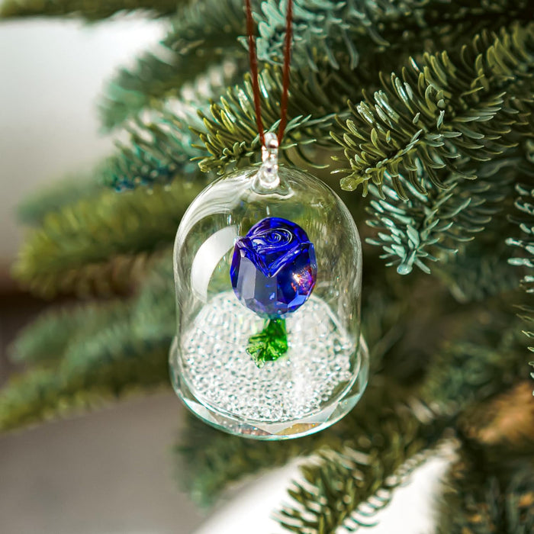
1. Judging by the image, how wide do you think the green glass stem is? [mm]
10 mm
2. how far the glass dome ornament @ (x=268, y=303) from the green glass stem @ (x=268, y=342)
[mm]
16 mm
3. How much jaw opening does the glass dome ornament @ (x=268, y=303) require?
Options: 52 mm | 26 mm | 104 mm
52 mm
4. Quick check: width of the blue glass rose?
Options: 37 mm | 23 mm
23 mm
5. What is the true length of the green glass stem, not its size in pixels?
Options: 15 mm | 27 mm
15 mm
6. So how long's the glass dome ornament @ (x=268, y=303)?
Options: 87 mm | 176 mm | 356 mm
87 mm
